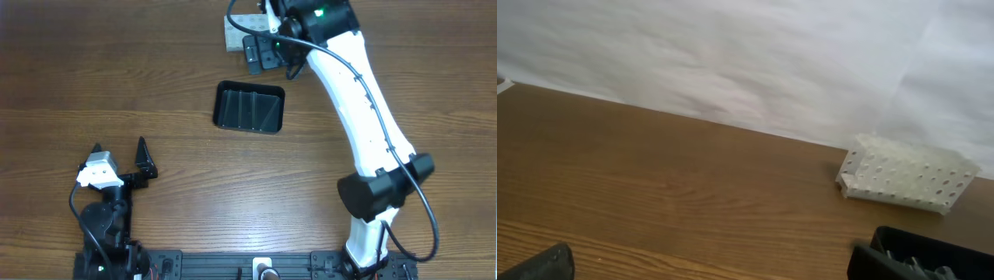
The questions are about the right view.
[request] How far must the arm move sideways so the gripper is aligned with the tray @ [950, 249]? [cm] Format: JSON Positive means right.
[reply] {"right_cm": 27.4}
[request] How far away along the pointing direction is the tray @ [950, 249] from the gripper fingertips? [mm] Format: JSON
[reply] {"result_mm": 194}
